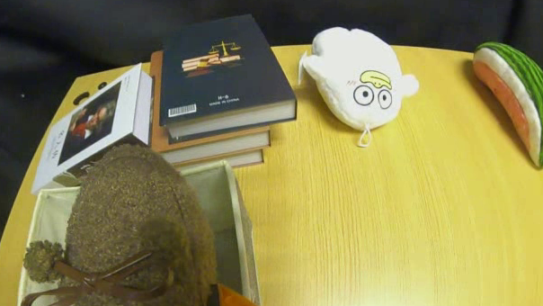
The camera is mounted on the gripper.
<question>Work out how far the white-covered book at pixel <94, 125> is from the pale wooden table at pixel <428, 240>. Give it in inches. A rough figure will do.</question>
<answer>Close to 20 in.</answer>
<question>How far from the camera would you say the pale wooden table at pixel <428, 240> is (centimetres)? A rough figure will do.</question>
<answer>34 cm.</answer>
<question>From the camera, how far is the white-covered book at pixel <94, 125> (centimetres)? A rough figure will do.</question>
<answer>Somewhere near 39 cm.</answer>
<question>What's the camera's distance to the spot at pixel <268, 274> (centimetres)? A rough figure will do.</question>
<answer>Somewhere near 33 cm.</answer>
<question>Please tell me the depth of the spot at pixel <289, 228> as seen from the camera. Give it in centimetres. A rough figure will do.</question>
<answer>37 cm.</answer>
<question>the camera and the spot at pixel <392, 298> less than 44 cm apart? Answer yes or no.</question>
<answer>Yes.</answer>
